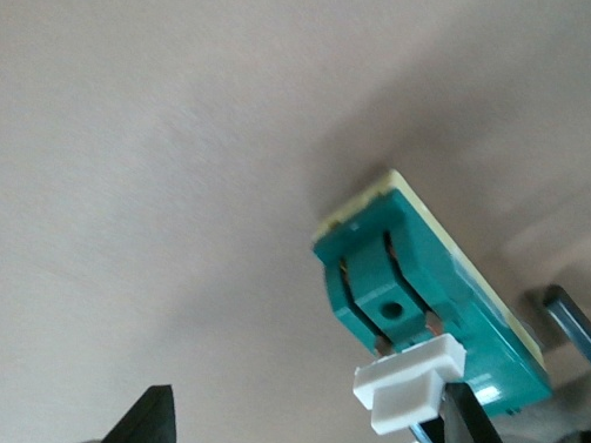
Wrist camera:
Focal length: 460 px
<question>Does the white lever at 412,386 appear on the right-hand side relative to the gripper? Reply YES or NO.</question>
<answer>YES.</answer>
